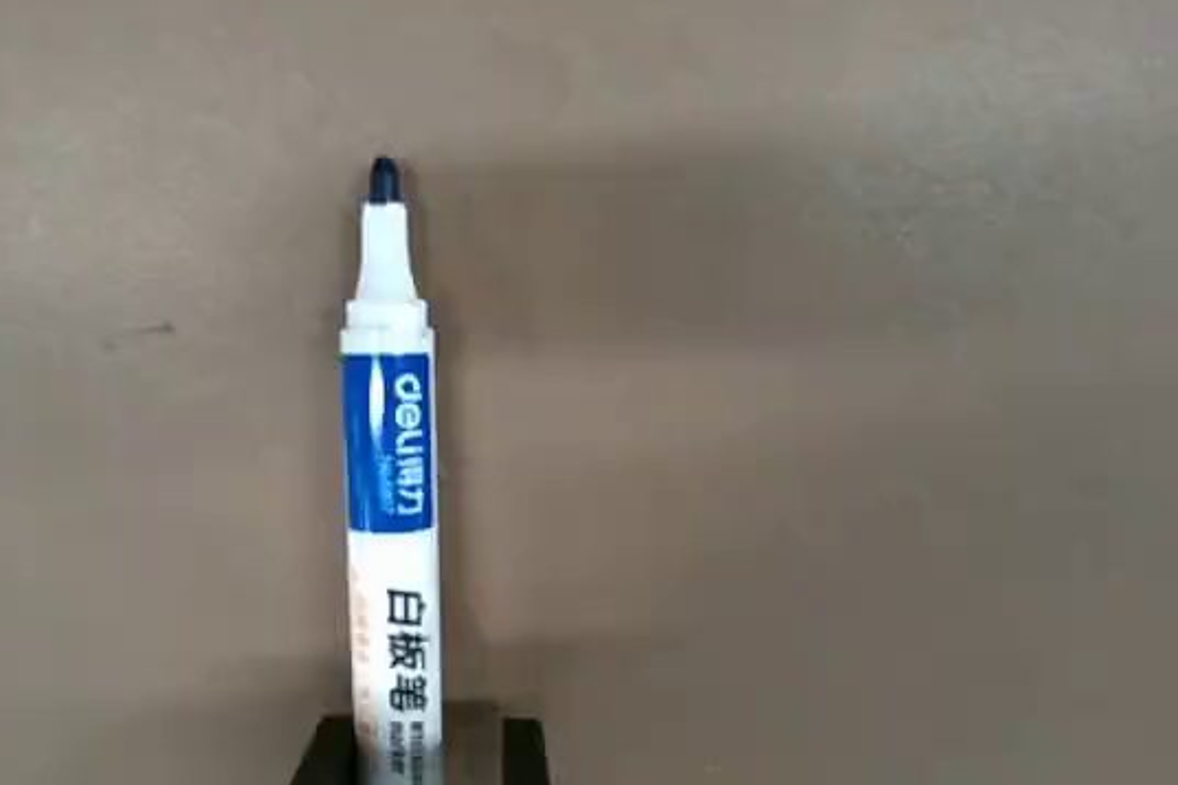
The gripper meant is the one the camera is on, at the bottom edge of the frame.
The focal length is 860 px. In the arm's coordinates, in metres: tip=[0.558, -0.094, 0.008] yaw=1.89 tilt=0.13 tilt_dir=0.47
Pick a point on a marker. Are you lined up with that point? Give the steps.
Marker: at (390, 341)
Going straight down, the gripper lands at: (433, 763)
Error right in the image ≈ -0.005 m
Error up in the image ≈ 0.077 m
Image right, in the arm's axes = (cos(yaw), sin(yaw)) = (cos(1.89), sin(1.89)) = (-0.314, 0.949)
Image up, in the arm's axes = (-sin(yaw), cos(yaw)) = (-0.949, -0.314)
Move = error right * image right + error up * image up = -0.005 * (-0.314, 0.949) + 0.077 * (-0.949, -0.314) = (-0.072, -0.029) m
Goal = tip + move = (0.558, -0.094) + (-0.072, -0.029) = (0.486, -0.123) m
Length of the move = sqrt((-0.072)^2 + (-0.029)^2) = 0.078 m
Lined up (within 0.02 m)? 0.078 >= 0.02, so no
